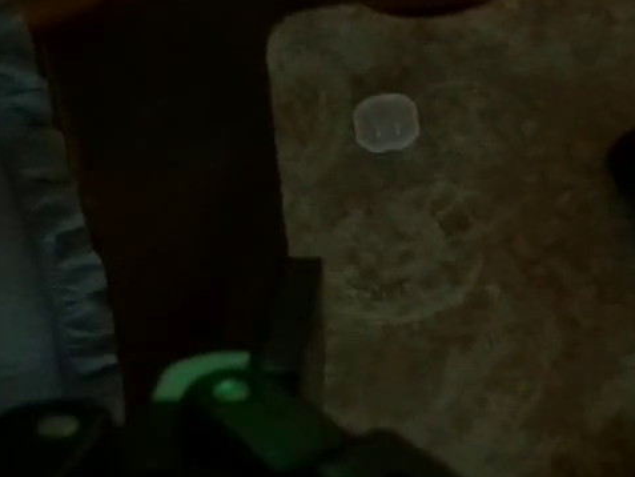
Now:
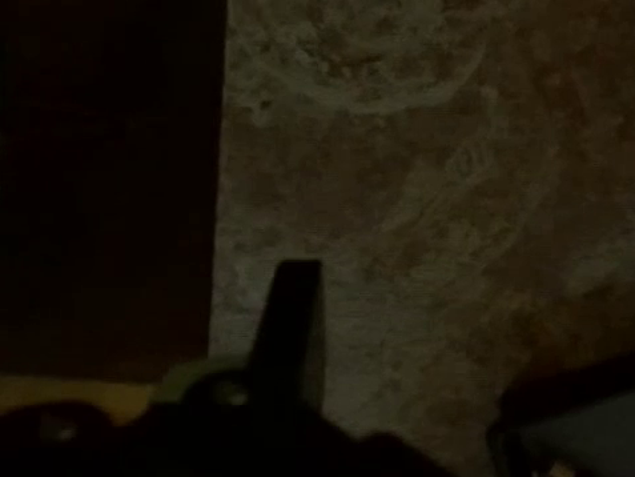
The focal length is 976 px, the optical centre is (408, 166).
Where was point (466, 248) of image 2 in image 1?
[503, 410]
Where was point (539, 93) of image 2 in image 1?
[530, 281]
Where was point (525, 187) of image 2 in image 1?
[536, 353]
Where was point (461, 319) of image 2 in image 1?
[512, 467]
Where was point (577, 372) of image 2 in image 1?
out of view
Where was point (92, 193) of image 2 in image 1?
hidden
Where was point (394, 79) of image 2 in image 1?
[421, 293]
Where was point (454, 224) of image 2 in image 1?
[490, 393]
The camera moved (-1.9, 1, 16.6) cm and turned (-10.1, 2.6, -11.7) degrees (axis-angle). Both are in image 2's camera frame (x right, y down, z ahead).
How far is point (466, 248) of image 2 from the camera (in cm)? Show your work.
Same point in image 1: (503, 410)
Lens distortion: small
Corrected for the turn = (503, 410) rotated by (10.1, -2.6, 11.7) degrees = (424, 243)
Shift in x = 424 - 466 = -42 px
Pixels from centre = 424 - 408 = 16 px
Depth = (focal length * move right - pixels from centre * move ahead) / shift = (976 * (-1.9) - 16 * 16.6) / (-42) = (-1854.4 - 265.6) / (-42) = -2120 / (-42) = 50.5 cm
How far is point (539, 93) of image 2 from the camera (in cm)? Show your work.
Same point in image 1: (530, 281)
Lens distortion: small
Corrected for the turn = (530, 281) rotated by (10.1, -2.6, 11.7) degrees = (477, 127)
Shift in x = 477 - 539 = -62 px
Pixels from centre = 477 - 408 = 69 px
Depth = (focal length * move right - pixels from centre * move ahead) / shift = (976 * (-1.9) - 69 * 16.6) / (-62) = (-1854.4 - 1145.4) / (-62) = -2999.8 / (-62) = 48.4 cm
